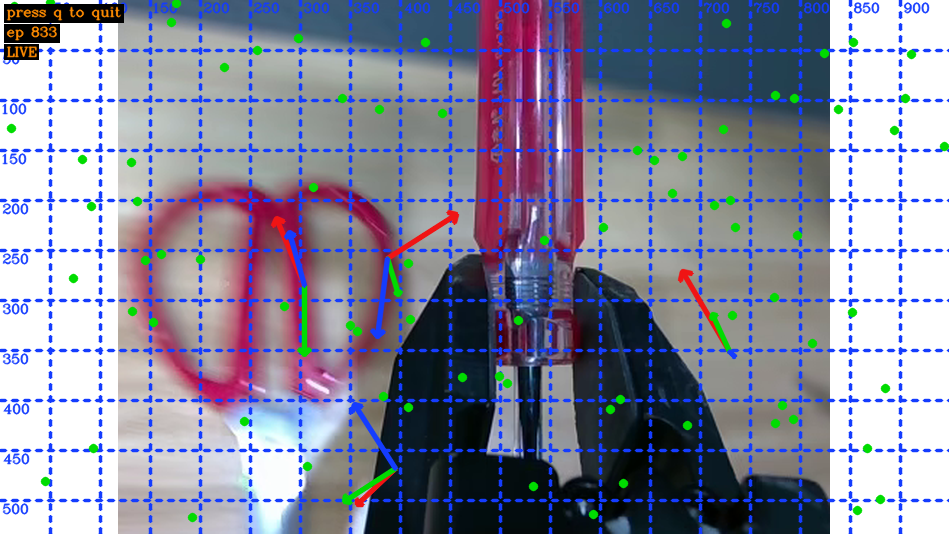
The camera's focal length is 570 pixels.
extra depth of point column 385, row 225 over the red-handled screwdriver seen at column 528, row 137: 4.4 inches
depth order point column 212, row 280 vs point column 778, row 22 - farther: point column 778, row 22
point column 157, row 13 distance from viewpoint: 9.5 inches
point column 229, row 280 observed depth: 8.2 inches
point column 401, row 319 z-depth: 8.5 inches
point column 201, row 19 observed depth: 9.7 inches
